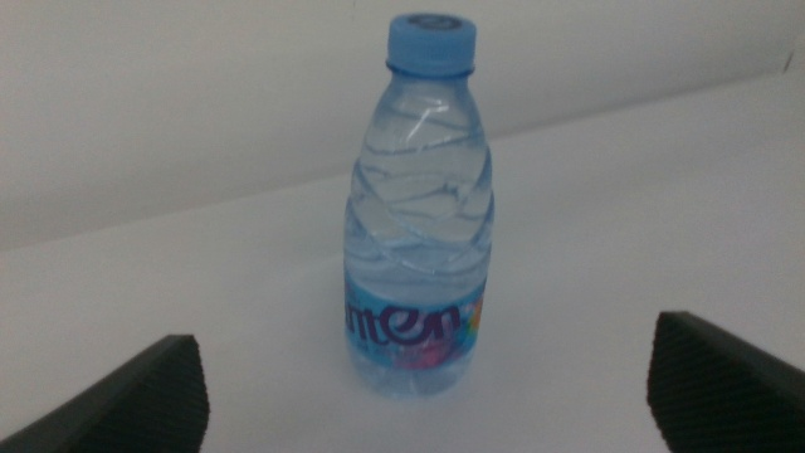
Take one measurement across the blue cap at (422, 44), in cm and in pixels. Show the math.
Real size ≈ 3.0 cm
Edge pixels: (387, 42), (474, 49)
Size in pixels = sqrt((474 - 387)^2 + (49 - 42)^2) = 87 px
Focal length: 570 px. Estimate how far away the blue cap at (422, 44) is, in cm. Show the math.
Distance from the camera = focal length * real size / size in pixels = 570 * 3.0 / 87 = 19.7 cm
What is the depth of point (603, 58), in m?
0.596
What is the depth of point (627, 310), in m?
0.321
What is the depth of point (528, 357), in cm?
29.1
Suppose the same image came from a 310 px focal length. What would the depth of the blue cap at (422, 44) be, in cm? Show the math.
Distance from the camera = focal length * real size / size in pixels = 310 * 3.0 / 87 = 10.7 cm
